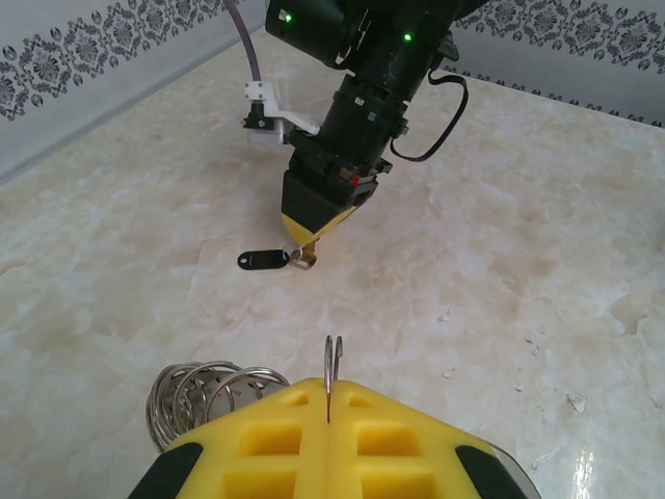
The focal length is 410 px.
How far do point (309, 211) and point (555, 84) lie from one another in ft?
1.774

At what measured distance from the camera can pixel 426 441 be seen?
0.066 meters

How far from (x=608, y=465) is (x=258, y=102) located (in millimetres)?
380

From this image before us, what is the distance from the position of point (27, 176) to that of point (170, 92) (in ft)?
0.739

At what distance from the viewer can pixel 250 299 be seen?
1.188 ft

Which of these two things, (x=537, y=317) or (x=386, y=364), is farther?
(x=537, y=317)

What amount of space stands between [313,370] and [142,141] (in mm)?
371

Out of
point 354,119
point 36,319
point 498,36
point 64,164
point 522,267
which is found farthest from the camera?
point 498,36

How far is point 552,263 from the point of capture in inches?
15.50

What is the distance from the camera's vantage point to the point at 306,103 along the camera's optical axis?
22.64 inches

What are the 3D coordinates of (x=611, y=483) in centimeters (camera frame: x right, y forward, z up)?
(19.2, 27.1, -15.5)

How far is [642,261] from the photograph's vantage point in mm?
396

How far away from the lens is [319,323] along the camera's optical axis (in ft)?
1.142

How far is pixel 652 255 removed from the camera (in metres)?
0.402

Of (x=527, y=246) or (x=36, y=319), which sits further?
(x=527, y=246)

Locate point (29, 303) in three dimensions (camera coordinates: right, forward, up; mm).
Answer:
(-260, 355, -44)

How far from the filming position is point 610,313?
35.8cm
